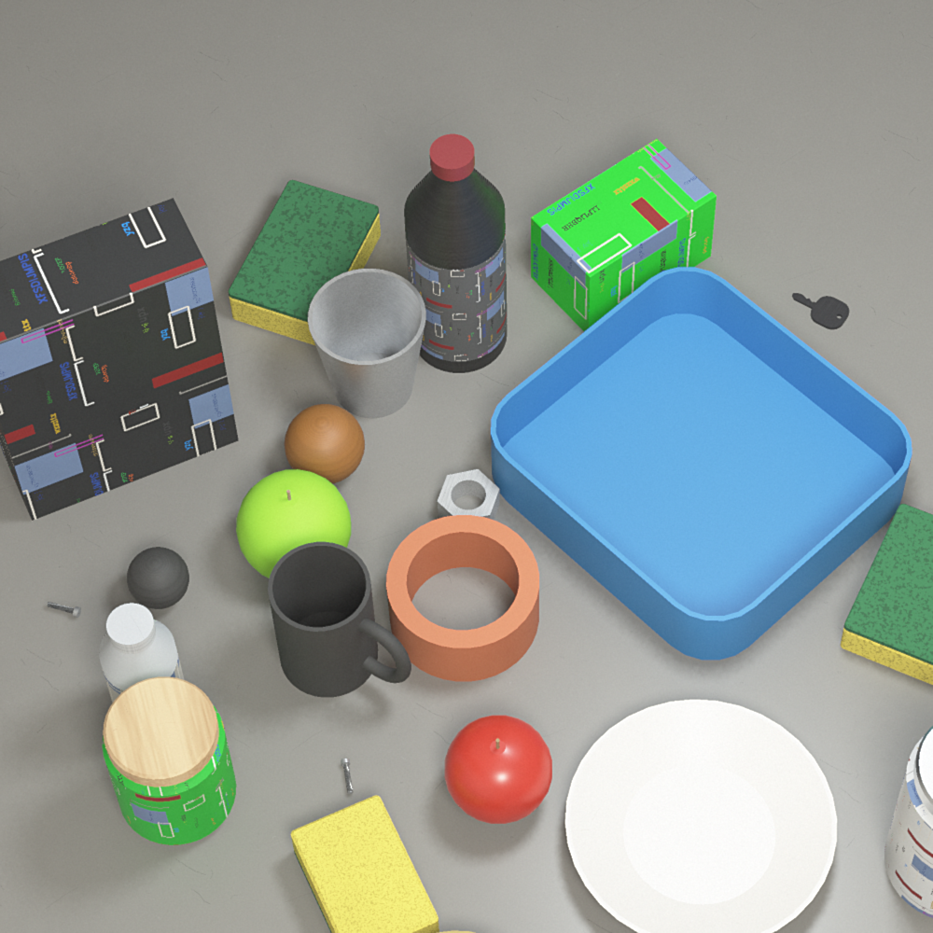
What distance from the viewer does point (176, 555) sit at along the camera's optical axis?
178.0 cm

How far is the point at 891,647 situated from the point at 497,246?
1.252 feet

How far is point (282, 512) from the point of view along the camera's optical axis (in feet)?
5.751

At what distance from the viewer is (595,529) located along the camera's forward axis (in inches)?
71.65

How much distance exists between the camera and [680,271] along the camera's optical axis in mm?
1873

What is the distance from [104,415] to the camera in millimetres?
1774

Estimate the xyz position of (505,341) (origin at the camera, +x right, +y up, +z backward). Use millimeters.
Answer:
(28, 91, -1906)

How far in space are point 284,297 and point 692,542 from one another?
1.145 ft

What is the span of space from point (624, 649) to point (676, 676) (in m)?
0.041

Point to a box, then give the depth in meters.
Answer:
[109, 359], 1.726 meters

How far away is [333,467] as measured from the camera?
181.0 centimetres

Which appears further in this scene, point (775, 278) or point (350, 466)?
point (775, 278)

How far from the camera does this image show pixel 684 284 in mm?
1885

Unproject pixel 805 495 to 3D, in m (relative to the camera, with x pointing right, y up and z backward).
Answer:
(0.238, -0.021, -1.831)

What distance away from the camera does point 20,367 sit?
169.1 centimetres

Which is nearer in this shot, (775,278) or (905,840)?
(905,840)

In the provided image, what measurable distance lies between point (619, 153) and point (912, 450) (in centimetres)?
33.9

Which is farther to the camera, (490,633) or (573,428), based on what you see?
(573,428)
